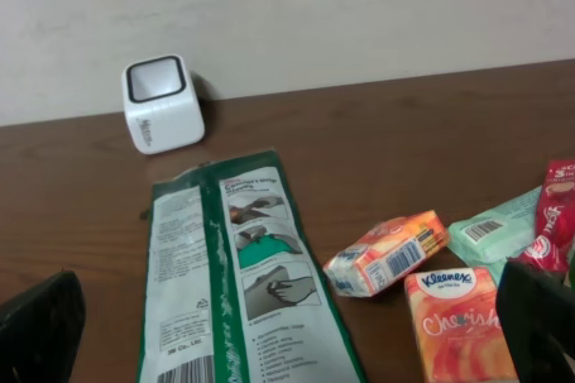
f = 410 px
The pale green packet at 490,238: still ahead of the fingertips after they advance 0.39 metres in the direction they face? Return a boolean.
False
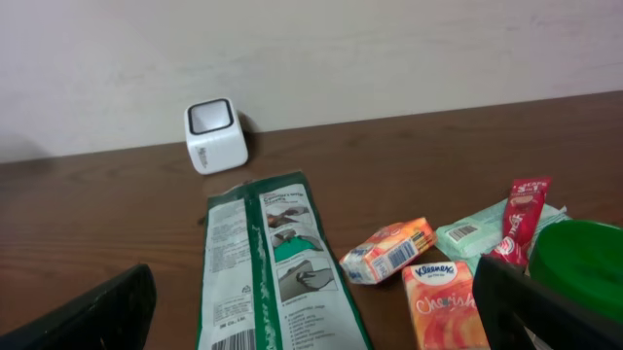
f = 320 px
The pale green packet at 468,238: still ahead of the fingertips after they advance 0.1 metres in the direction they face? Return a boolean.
True
